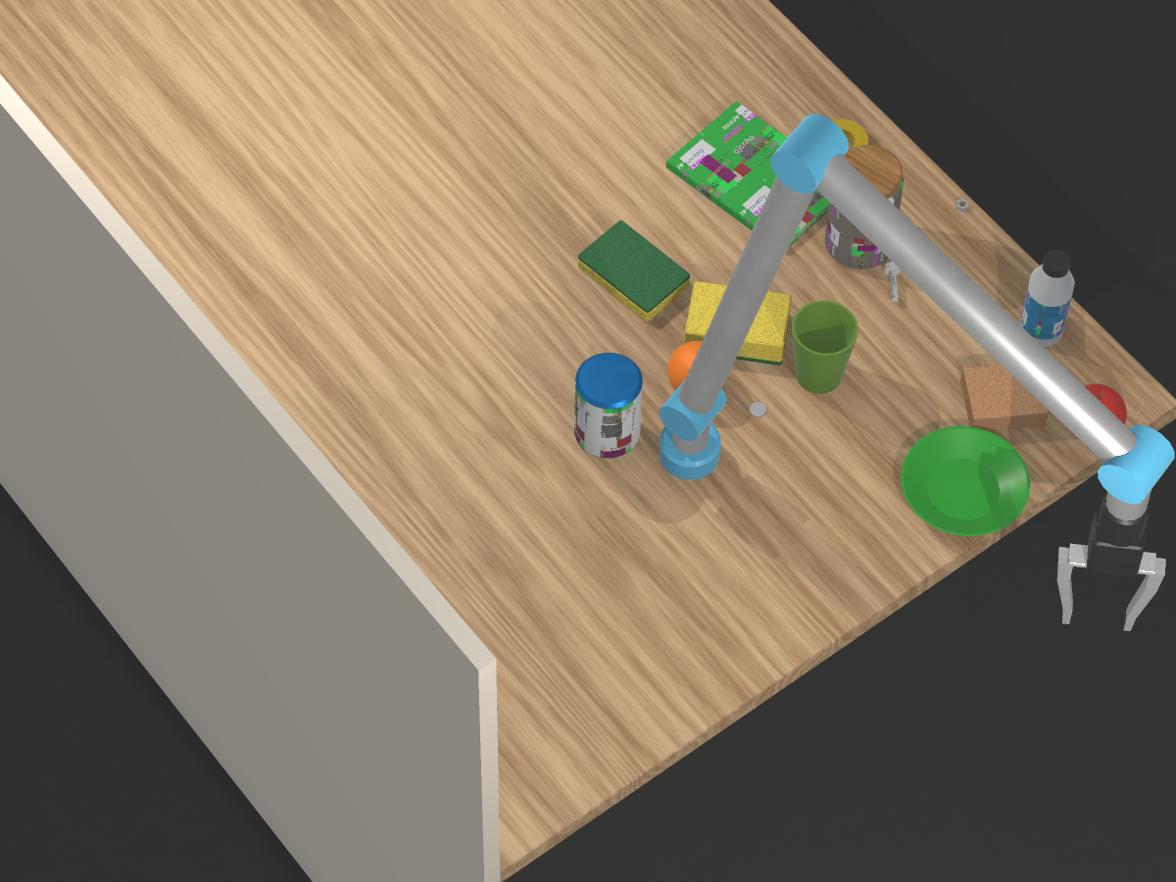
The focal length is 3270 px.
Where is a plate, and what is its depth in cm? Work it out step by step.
Position in the image: (965, 481)
Edges: (901, 481), (1029, 481)
Size in pixels = 1029 - 901 = 128 px
Actual size: about 14.3 cm
Distance = focal length * actual size / size in pixels = 3270 * 14.3 / 128 = 365.3 cm
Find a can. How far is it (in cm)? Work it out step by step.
Position in the image: (608, 405)
Edges: (575, 404), (641, 406)
Size in pixels = sqrt((641 - 575)^2 + (406 - 404)^2) = 66 px
Actual size: about 7.2 cm
Distance = focal length * actual size / size in pixels = 3270 * 7.2 / 66 = 356.7 cm
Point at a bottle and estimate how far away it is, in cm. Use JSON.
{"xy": [1049, 299], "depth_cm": 366.9}
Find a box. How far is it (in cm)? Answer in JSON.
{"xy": [999, 400], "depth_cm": 367.4}
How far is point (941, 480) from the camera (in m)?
3.644
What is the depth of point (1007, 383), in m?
3.686
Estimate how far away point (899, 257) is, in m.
3.087
